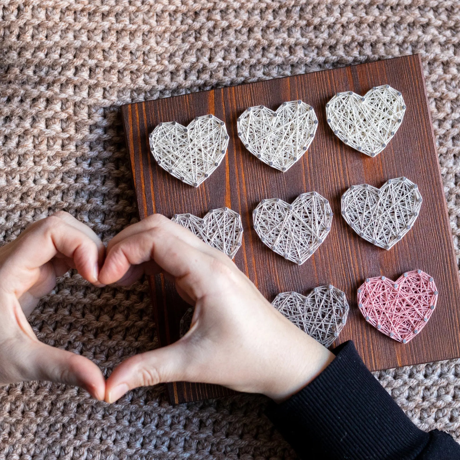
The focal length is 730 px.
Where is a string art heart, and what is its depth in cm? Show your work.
Pixel: (278, 132)
Edges: (240, 138), (316, 127)
Size in pixels = sqrt((316 - 240)**2 + (138 - 127)**2) = 77 px
Actual size ~ 6.0 cm
Depth = focal length * actual size / size in pixels = 730 * 6.0 / 77 = 56.9 cm
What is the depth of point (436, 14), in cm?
61.3
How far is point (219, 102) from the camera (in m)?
0.574
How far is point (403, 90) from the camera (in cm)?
57.6
